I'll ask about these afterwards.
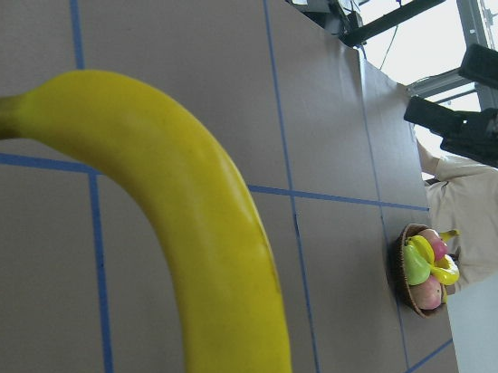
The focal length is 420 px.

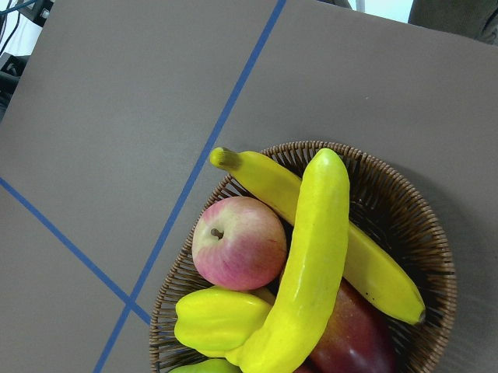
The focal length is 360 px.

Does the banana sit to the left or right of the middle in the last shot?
Right
